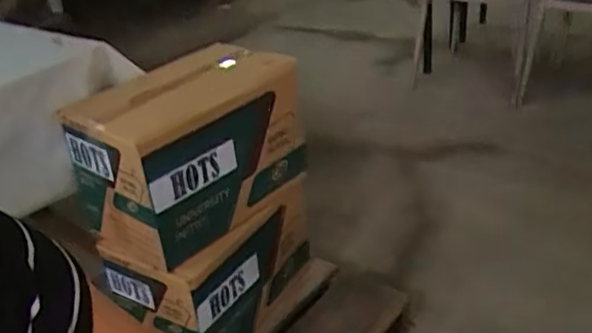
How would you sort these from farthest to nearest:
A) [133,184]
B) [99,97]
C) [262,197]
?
[262,197], [99,97], [133,184]

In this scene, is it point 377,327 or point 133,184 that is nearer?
point 133,184

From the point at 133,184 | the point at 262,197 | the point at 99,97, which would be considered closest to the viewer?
the point at 133,184

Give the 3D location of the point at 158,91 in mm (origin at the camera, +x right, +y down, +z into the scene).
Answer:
(-302, -166, 1348)

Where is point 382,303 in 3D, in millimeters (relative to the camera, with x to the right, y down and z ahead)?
(226, 355, 1594)

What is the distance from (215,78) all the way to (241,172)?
0.722 ft

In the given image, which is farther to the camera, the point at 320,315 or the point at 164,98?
the point at 320,315

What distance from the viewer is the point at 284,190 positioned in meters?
1.50

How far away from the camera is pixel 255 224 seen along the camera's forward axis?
149.0 cm

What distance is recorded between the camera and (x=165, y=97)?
1363 mm

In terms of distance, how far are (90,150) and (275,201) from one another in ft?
1.51

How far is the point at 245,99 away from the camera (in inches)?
53.92

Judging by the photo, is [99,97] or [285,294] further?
[285,294]

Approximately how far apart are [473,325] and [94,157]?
1.04 meters

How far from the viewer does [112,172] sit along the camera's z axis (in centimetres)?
121.8

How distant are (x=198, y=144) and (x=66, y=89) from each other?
0.31 metres

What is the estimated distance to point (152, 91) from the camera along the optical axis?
1.34 m

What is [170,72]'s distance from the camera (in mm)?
1344

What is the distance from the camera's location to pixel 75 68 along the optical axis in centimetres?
134.7

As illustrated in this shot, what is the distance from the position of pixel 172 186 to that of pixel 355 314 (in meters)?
0.62

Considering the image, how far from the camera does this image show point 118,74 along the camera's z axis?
1347mm

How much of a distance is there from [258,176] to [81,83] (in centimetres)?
45.0

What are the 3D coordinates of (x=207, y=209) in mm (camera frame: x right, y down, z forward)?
(-186, 90, 1292)
